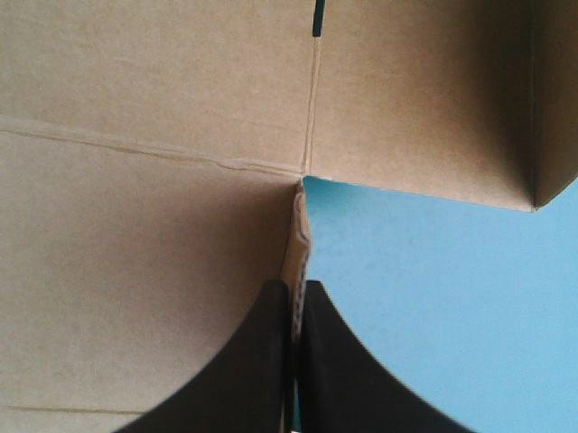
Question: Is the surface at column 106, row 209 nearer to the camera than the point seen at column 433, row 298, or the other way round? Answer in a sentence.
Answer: The closer one is the surface at column 106, row 209.

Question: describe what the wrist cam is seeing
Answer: Close-up of brown cardboard panels with crease lines, over a plain blue surface. Dark gripper fingers come in from the bottom, around the edge of one panel. There's also a short dark mark or strip at the top edge.

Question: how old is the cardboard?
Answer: Can't tell its age from a photo.

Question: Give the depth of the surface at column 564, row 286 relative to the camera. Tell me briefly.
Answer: Depth: 317 mm.

